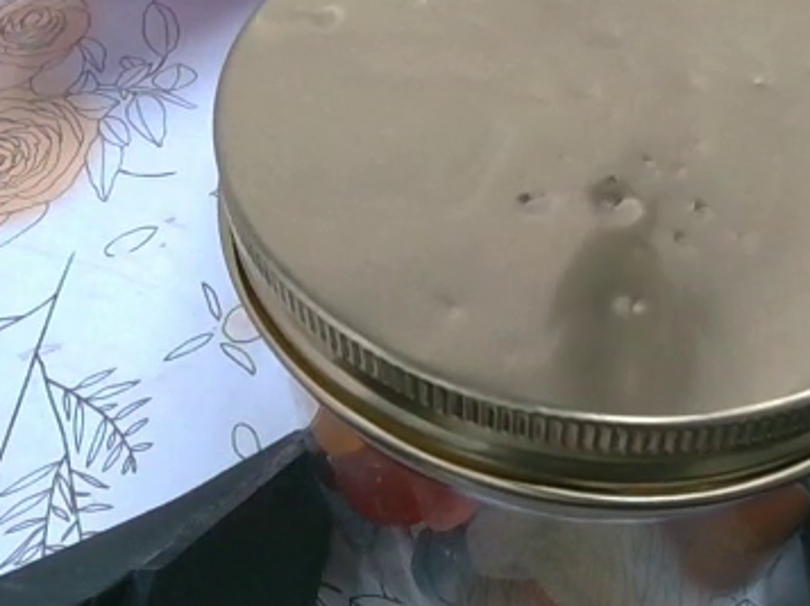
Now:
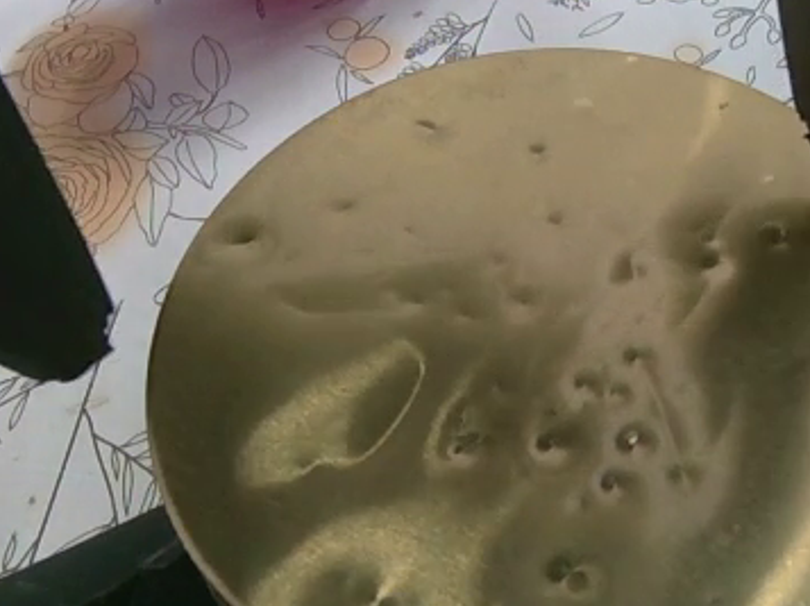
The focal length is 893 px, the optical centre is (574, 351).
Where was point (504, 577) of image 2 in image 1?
moved
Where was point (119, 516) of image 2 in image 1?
[69, 457]
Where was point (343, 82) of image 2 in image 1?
hidden
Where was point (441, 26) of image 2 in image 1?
out of view
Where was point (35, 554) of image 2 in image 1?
out of view
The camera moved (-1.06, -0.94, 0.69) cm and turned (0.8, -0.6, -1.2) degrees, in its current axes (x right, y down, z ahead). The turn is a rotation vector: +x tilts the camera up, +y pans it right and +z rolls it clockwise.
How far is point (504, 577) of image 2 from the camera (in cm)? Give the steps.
Match in image 1: it moved, so can't triangulate
Estimated depth ≈ 7.5 cm
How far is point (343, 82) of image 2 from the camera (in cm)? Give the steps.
Match in image 1: hidden, so can't triangulate
Estimated depth ≈ 20.4 cm
